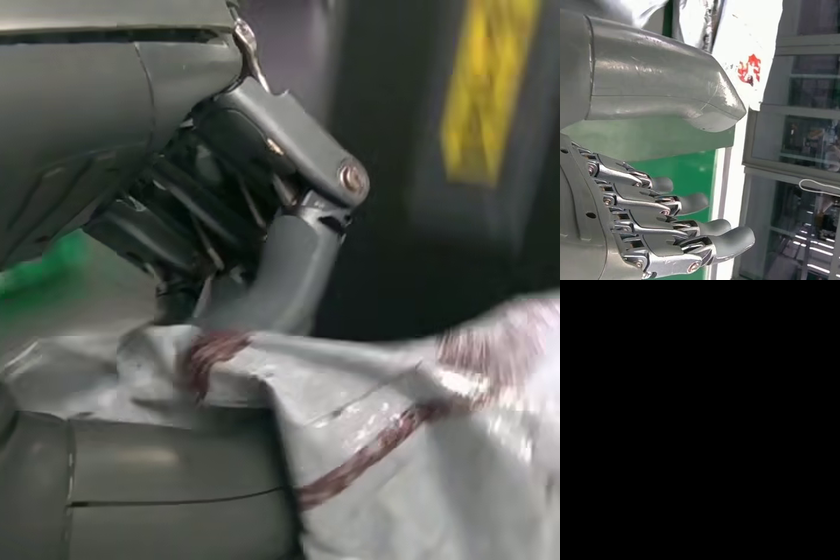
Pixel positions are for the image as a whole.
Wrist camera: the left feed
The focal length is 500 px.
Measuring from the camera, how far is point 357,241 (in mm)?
249

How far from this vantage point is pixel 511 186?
207 millimetres

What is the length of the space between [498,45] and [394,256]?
0.101 m

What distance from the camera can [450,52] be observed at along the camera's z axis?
0.206 m

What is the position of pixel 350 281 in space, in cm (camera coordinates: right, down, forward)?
(3.7, 0.1, 25.7)

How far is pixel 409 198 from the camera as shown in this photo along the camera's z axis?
9.08 inches

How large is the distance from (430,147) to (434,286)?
64 mm

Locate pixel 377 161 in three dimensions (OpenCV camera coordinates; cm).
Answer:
(4.6, -5.6, 23.4)

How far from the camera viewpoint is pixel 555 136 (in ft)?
0.638

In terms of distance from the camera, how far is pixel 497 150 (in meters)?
0.206

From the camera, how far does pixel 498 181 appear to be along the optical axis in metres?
0.209

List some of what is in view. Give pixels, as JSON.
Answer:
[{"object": "film", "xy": [518, 432]}]

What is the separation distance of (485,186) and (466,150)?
0.058 ft

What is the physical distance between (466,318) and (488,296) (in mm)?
15

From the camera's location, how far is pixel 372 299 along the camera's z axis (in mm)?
253
